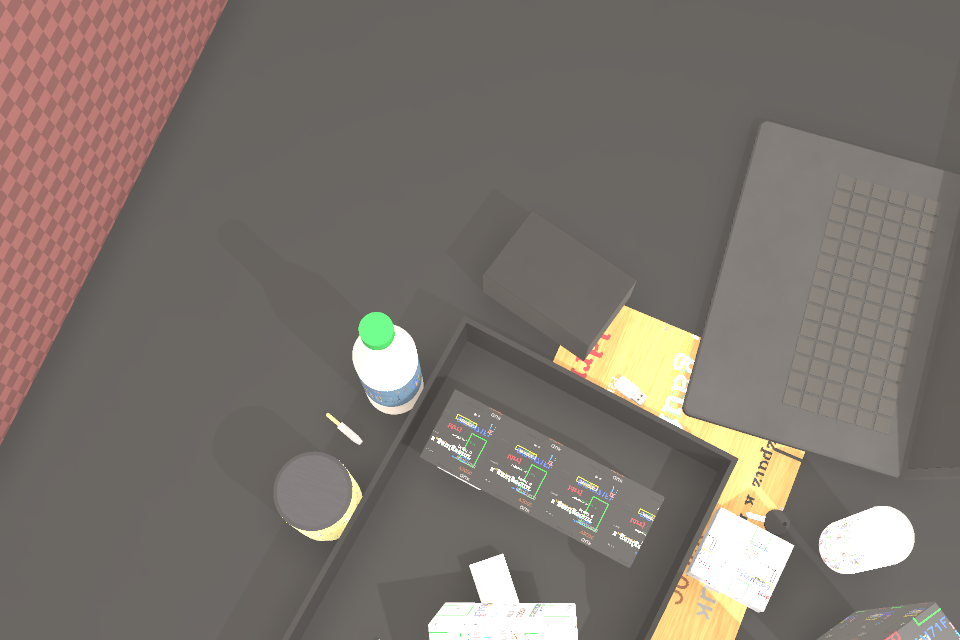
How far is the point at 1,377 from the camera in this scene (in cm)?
120.4

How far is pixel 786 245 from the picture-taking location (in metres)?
1.299

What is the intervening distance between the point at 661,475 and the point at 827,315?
0.244 metres

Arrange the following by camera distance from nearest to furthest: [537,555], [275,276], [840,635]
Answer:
[840,635] < [537,555] < [275,276]

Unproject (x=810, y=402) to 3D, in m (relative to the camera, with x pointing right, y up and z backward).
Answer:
(0.338, -0.084, -1.253)

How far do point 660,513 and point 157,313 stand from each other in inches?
22.20

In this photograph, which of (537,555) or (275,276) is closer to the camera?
(537,555)

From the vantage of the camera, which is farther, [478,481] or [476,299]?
[476,299]

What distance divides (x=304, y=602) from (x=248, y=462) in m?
0.178

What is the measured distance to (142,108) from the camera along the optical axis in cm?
128.3

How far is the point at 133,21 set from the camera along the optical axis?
1.191 metres

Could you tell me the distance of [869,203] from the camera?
1311 mm

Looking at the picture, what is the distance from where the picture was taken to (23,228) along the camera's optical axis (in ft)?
3.724

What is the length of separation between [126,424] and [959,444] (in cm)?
82.8

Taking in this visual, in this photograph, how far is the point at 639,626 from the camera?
1.205 meters

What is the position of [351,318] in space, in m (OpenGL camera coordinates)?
(-0.136, 0.002, -1.293)

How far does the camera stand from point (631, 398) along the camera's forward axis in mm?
1264
